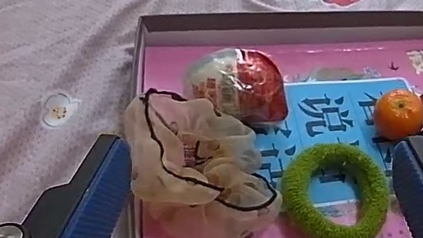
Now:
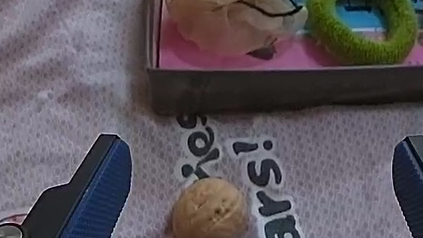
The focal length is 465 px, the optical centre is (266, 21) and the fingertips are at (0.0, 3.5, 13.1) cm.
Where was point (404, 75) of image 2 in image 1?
out of view
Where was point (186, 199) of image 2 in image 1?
out of view
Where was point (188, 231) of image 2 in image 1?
out of view
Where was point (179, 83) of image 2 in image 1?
out of view
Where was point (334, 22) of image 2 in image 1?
[308, 210]
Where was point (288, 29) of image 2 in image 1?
[264, 218]
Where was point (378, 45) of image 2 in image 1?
[350, 229]
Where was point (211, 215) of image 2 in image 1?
out of view
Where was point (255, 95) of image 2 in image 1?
out of view
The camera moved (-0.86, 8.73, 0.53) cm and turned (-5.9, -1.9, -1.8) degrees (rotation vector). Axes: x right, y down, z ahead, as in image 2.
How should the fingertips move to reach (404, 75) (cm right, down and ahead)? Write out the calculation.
Match in image 1: out of view, so can't triangulate
Depth by eye ≈ 24.7 cm
Right of the camera ≈ 7.6 cm
Down from the camera ≈ 3.0 cm
From the fingertips = (right, down, depth) - fingertips = (7.6, 3.0, 24.7) - (0.0, 3.5, 13.1) = (7.6, -0.5, 11.6) cm
Would the fingertips close on that exact spot? no
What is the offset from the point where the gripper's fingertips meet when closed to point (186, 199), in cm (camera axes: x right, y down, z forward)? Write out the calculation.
Match in image 1: out of view, so can't triangulate
Depth by eye ≈ 18.9 cm
Right of the camera ≈ -3.5 cm
Down from the camera ≈ 7.7 cm
From the fingertips = (right, down, depth) - fingertips = (-3.5, 7.7, 18.9) - (0.0, 3.5, 13.1) = (-3.5, 4.2, 5.8) cm
Would the fingertips close on that exact spot? no
